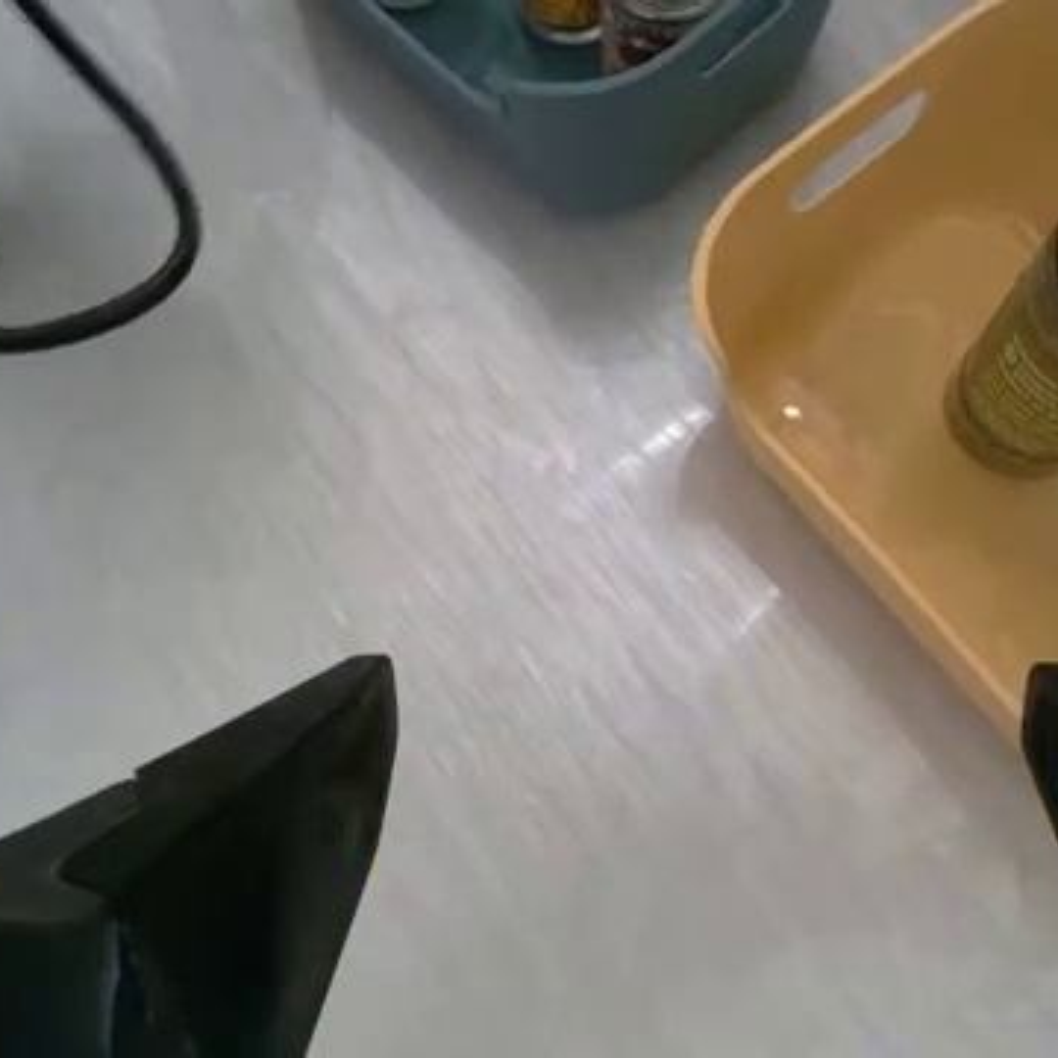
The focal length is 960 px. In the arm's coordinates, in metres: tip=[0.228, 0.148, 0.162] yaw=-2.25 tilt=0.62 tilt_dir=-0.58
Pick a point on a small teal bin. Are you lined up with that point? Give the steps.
Small teal bin: pixel (598, 136)
Where the gripper would land if lowered straight down: (698, 746)
Offset right in the picture ≈ -0.025 m
Offset up in the picture ≈ 0.157 m
Picture right, in the arm's axes = (cos(yaw), sin(yaw)) = (cos(-2.25), sin(-2.25)) = (-0.628, -0.778)
Picture up, in the arm's axes = (-sin(yaw), cos(yaw)) = (0.778, -0.628)
Move = offset right × picture right + offset up × picture up = -0.025 × (-0.628, -0.778) + 0.157 × (0.778, -0.628) = (0.138, -0.079) m
Target = tip + move = (0.228, 0.148) + (0.138, -0.079) = (0.366, 0.069) m
Distance to move = √(0.138² + (-0.079)²) = 0.159 m
Lined up (within 0.02 m)? 0.159 ≥ 0.02, so no
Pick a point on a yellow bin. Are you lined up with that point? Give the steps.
Yellow bin: pixel (871, 239)
Where the gripper would land if lowered straight down: (698, 746)
Offset right in the picture ≈ 0.053 m
Offset up in the picture ≈ 0.147 m
Picture right, in the arm's axes = (cos(yaw), sin(yaw)) = (cos(-2.25), sin(-2.25)) = (-0.628, -0.778)
Picture up, in the arm's axes = (-sin(yaw), cos(yaw)) = (0.778, -0.628)
Move = offset right × picture right + offset up × picture up = 0.053 × (-0.628, -0.778) + 0.147 × (0.778, -0.628) = (0.081, -0.134) m
Target = tip + move = (0.228, 0.148) + (0.081, -0.134) = (0.309, 0.014) m
Distance to move = √(0.081² + (-0.134)²) = 0.157 m
Lined up (within 0.02 m)? 0.157 ≥ 0.02, so no
